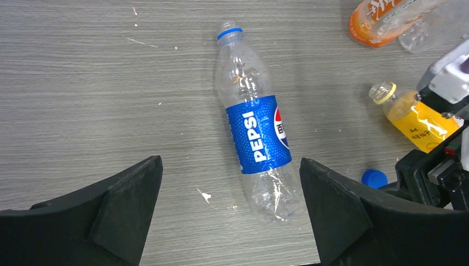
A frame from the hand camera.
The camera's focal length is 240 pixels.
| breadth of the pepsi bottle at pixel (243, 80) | 6 cm. |
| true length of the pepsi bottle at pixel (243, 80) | 23 cm. |
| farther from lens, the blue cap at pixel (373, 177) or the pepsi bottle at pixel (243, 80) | The blue cap. |
